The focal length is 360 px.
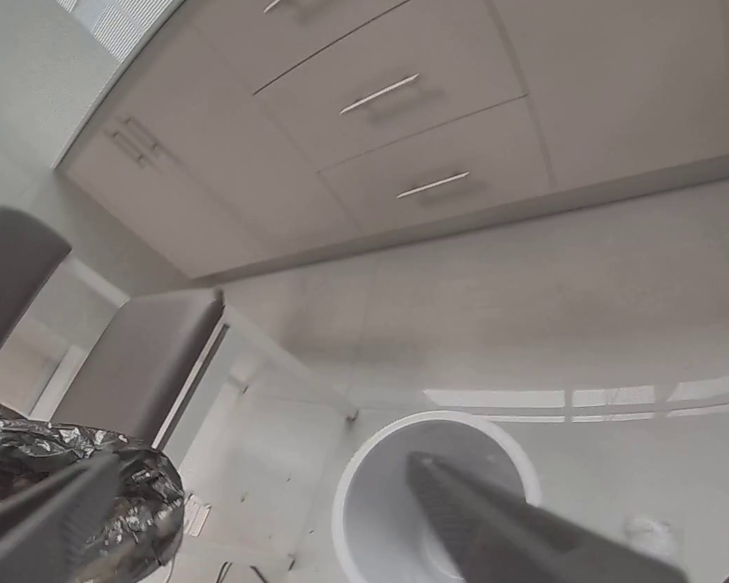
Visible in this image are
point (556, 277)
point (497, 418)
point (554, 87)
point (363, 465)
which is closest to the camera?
point (363, 465)

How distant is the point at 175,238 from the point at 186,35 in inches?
28.64

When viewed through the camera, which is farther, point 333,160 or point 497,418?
point 333,160

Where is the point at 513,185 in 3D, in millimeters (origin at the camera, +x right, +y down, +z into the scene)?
(308, -207, 724)

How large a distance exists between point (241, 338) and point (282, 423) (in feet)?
1.317

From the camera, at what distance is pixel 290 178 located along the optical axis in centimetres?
81.1

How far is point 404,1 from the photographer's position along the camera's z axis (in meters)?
0.470

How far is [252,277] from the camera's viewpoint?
131.7 cm

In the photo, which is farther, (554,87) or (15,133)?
(15,133)

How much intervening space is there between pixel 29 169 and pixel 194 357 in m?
1.024

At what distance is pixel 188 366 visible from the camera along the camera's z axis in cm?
42.0

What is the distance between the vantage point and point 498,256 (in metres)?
0.842

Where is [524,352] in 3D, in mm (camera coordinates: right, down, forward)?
(303, 112, 684)

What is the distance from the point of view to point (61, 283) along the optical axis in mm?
864

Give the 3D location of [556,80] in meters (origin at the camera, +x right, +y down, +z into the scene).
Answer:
(0.331, -0.328, 0.532)

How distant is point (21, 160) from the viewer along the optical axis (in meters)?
0.760

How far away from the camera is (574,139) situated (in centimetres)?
61.0

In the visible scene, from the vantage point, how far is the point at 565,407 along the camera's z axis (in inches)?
23.23

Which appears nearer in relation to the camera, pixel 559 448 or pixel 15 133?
pixel 559 448

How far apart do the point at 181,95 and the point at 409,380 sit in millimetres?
779

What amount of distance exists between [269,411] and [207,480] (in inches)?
9.83

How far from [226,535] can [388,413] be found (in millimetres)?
463

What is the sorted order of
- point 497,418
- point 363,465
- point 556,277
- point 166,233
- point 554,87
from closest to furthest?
point 363,465 → point 554,87 → point 497,418 → point 556,277 → point 166,233
